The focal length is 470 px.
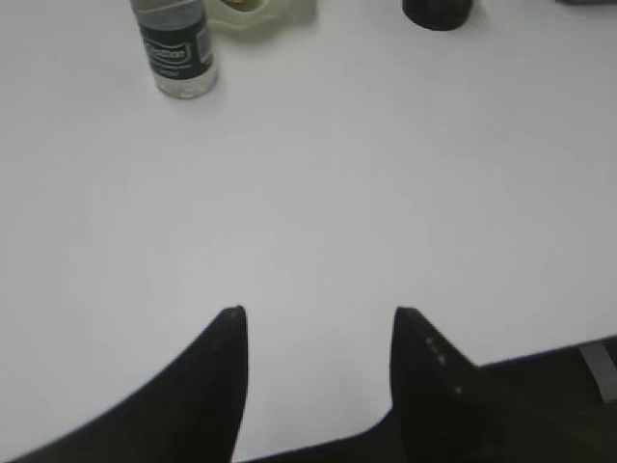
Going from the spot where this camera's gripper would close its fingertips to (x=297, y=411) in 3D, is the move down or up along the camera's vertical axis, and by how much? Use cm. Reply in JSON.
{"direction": "down", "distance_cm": 9.9}

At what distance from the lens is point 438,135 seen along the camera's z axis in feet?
1.573

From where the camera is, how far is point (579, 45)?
585 millimetres

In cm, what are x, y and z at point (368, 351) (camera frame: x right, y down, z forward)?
(4.0, 9.9, 34.9)

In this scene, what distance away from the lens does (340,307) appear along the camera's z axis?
36.6 centimetres

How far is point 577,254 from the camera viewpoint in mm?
413

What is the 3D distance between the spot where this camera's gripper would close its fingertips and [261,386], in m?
0.228

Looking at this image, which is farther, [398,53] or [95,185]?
[398,53]

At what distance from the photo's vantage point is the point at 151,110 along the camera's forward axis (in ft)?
1.514

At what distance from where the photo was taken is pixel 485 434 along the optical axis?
68 mm

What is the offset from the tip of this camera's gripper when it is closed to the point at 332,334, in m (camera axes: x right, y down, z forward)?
(0.011, 0.055, 0.233)

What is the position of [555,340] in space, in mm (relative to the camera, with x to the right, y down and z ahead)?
(185, 95, 365)

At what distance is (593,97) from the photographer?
53.2cm

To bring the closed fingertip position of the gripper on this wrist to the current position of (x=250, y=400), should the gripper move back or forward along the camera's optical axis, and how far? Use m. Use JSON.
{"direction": "forward", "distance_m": 0.203}

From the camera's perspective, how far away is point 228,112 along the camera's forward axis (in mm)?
470

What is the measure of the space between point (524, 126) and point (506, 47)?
0.130m

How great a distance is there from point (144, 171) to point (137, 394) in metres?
0.368

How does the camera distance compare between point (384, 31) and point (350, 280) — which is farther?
point (384, 31)

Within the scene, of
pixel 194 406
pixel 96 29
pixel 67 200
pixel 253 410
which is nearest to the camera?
pixel 194 406

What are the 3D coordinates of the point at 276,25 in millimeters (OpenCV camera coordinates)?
(-44, -221, 552)

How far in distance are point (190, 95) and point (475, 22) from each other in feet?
1.208

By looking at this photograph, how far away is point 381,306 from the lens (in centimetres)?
37.0

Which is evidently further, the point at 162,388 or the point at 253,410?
the point at 253,410

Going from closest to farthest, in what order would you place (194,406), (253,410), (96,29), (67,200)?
(194,406) → (253,410) → (67,200) → (96,29)

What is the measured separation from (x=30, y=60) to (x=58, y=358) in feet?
1.045

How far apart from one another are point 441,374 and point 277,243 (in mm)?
312

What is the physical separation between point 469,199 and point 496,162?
59 mm
